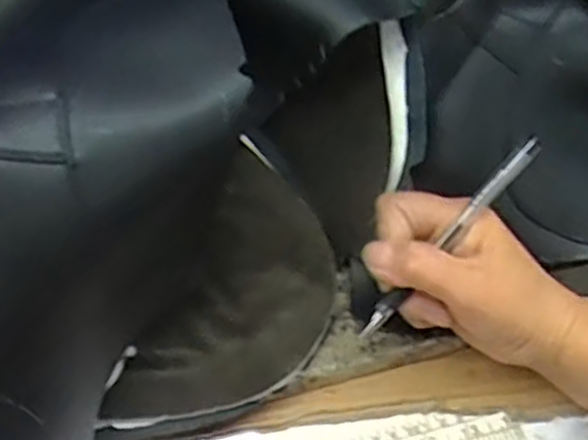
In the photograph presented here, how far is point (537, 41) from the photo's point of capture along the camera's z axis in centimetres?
43.9

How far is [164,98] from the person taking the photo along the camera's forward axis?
35.0 centimetres

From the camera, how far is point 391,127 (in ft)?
1.41

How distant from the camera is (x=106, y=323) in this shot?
0.38 m

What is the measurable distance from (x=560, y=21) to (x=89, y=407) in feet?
1.11

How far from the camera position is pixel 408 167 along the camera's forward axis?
1.418 ft

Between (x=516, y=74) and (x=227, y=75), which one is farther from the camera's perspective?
(x=516, y=74)

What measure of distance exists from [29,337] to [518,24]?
0.31 m

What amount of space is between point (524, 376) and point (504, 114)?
0.15 meters

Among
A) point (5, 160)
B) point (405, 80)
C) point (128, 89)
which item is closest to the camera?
point (5, 160)

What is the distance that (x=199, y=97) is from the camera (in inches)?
13.90

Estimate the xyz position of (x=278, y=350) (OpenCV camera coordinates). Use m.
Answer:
(-0.009, 0.074, 0.435)

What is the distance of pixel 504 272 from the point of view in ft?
1.28

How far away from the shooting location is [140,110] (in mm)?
345

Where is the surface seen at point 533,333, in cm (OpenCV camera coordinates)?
(12.2, 5.8, 39.0)

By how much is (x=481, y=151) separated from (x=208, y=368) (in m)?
0.20

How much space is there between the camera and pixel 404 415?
444 mm

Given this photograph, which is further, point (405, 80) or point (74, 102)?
point (405, 80)

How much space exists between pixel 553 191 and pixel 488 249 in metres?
0.09

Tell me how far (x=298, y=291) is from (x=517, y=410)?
5.67 inches

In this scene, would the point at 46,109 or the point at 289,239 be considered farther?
the point at 289,239

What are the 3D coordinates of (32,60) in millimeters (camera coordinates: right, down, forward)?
(-116, -71, 340)

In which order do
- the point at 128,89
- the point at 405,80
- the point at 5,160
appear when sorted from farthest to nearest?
the point at 405,80
the point at 128,89
the point at 5,160
